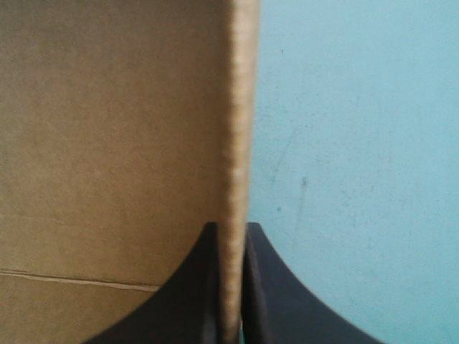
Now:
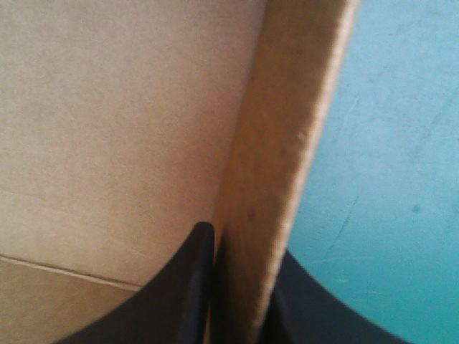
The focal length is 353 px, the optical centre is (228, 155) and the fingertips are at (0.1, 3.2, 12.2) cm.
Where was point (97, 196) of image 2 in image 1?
[105, 208]
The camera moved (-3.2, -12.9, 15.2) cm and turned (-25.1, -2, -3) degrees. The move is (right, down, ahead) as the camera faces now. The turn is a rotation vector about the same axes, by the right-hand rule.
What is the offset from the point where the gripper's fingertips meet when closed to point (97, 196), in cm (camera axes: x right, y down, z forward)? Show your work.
In image 1: (105, 208)
Lens distortion: small
Corrected for the turn = (105, 208) rotated by (25.1, 2, 3) degrees = (116, 44)
Shift in y = 44 − 196 = -152 px
Pixels from centre = 44 − 155 = -111 px
Depth = (focal length × move down − pixels from centre × move ahead) / shift = (353 × (-12.9) − (-111) × 15.2) / (-152) = (-4553.7 − (-1687.2)) / (-152) = -2866.5 / (-152) = 18.9 cm
Right of the camera = (x − centre x) × depth / focal length = (97 − 228) × 18.9 / 353 = -7.0 cm
Down from the camera = (y − centre y) × depth / focal length = (196 − 155) × 18.9 / 353 = 2.2 cm
Offset = (right, down, depth) − fingertips = (-7.0, 2.2, 18.9) − (0.1, 3.2, 12.2) = (-7.1, -1.0, 6.7) cm
Would the fingertips close on that exact spot? no
